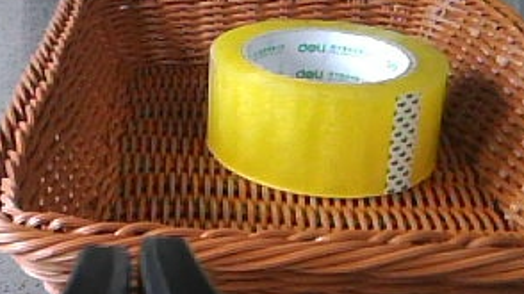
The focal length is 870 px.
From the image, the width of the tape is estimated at 10.5 centimeters.
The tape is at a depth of 37.0 centimeters.
